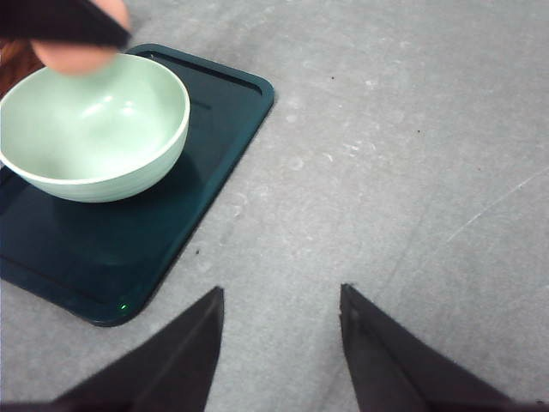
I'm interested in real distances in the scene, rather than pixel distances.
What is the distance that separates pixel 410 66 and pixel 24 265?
1.349 ft

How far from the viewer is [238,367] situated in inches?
9.78

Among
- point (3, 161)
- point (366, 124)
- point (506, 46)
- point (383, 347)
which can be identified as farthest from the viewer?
point (506, 46)

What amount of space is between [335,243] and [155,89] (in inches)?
7.61

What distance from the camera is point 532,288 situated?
0.29 metres

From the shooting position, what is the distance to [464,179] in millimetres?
347

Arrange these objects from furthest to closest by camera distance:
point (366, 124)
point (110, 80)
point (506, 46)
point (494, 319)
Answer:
1. point (506, 46)
2. point (366, 124)
3. point (110, 80)
4. point (494, 319)

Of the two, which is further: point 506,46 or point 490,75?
point 506,46

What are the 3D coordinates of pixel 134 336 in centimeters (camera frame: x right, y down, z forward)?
(-9.6, 8.6, 25.5)

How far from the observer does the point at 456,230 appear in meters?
0.32

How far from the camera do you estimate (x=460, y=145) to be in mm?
371

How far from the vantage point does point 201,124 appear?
1.181 ft

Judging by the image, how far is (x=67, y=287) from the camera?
265mm

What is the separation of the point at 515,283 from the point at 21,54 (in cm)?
44.9

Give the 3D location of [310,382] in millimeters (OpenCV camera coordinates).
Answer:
(18, 112, 246)

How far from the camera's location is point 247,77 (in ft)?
1.29

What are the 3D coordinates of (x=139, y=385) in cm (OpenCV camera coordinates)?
(-2.6, 3.3, 7.1)

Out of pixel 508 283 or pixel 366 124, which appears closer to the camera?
pixel 508 283

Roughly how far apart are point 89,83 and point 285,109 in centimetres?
17.3

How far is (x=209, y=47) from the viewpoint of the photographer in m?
0.43

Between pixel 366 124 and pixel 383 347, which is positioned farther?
pixel 366 124

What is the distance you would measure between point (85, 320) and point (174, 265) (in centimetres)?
6.6

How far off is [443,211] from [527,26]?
0.34 meters
